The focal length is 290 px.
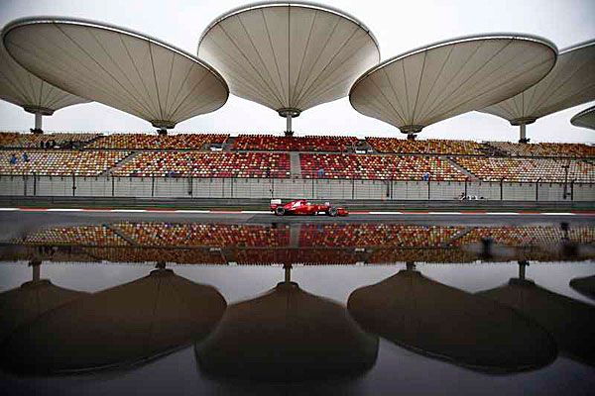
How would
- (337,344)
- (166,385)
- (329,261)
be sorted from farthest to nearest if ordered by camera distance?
(329,261)
(337,344)
(166,385)

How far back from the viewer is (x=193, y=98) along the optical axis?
3634 cm

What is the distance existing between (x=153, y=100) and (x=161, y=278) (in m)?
35.9

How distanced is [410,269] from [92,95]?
4098cm

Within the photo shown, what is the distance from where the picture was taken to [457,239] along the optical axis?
375 inches

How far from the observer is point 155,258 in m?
6.34

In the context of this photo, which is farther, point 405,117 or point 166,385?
point 405,117

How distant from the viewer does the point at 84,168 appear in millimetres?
26656

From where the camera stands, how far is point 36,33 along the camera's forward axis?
24531 millimetres

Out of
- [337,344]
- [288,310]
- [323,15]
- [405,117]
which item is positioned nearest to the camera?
[337,344]

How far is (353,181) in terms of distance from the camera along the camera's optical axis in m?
24.4

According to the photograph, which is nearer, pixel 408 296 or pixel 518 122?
pixel 408 296

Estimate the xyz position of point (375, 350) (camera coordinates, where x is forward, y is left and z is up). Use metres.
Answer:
(2.85, -0.77, -1.52)

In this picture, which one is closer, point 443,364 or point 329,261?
point 443,364

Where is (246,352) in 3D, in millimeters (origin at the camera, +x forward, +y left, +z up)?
(2744, 490, -1488)

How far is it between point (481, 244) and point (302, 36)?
2593 centimetres

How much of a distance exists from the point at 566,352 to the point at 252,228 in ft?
32.9

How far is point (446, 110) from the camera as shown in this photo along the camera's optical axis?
3681 centimetres

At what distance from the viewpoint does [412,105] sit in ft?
119

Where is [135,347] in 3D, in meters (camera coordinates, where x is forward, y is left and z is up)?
(2.82, 1.60, -1.48)

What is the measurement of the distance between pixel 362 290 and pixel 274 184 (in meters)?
20.0

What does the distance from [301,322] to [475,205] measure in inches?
948

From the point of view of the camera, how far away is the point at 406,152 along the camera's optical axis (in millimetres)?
33844
